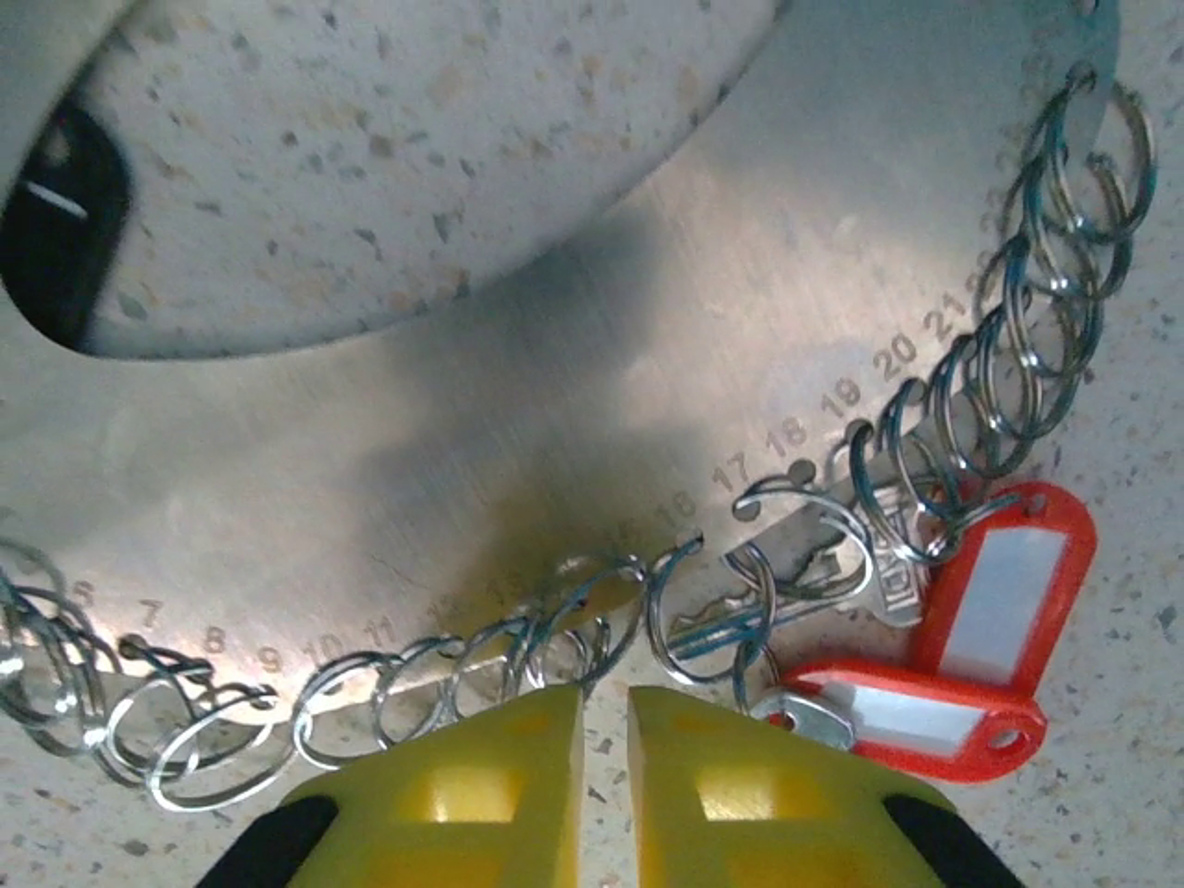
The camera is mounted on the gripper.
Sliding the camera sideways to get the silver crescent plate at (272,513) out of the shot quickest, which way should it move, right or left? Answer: Right.
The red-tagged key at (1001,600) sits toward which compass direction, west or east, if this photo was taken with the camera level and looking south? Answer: West.
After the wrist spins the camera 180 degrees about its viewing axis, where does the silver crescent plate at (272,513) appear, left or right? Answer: Right.
